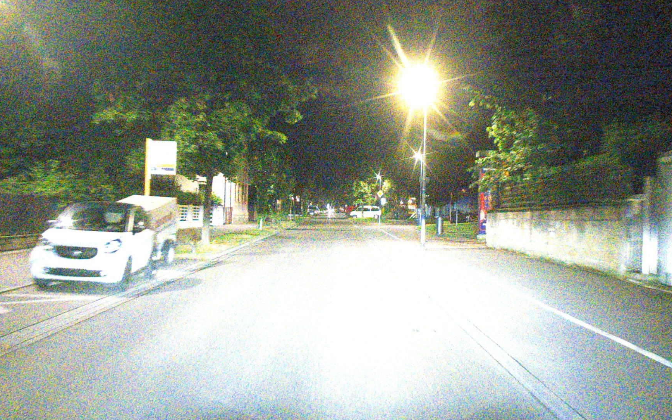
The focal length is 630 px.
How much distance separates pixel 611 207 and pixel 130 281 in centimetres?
1034

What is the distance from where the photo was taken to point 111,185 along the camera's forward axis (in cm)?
2582

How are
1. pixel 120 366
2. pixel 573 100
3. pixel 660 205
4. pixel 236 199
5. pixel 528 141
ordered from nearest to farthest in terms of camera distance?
pixel 120 366
pixel 660 205
pixel 573 100
pixel 528 141
pixel 236 199

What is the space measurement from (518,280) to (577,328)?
543 centimetres

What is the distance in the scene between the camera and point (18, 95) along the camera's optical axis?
2387 cm

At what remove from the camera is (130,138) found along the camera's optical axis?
24985 millimetres

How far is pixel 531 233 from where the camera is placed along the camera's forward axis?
19.8 meters

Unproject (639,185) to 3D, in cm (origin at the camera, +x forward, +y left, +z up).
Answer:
(1401, -690, 54)

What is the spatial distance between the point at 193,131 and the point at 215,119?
156 cm

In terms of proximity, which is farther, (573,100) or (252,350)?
(573,100)

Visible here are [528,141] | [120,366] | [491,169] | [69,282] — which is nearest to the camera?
[120,366]

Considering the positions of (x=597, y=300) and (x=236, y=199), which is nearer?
(x=597, y=300)

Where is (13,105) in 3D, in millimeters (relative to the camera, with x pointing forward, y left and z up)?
(24047, 12202, 3781)

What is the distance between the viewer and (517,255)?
20.3 meters

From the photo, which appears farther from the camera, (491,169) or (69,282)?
(491,169)

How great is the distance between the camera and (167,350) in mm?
6936

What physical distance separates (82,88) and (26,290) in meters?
17.3

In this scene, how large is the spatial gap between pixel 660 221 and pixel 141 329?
33.5 feet

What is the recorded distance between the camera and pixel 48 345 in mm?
7245

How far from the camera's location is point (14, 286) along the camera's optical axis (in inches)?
459

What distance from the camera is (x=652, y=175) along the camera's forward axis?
12.3m

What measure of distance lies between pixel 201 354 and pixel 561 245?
12.9 metres

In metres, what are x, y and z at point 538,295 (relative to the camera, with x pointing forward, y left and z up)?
(10.91, -3.57, -1.44)
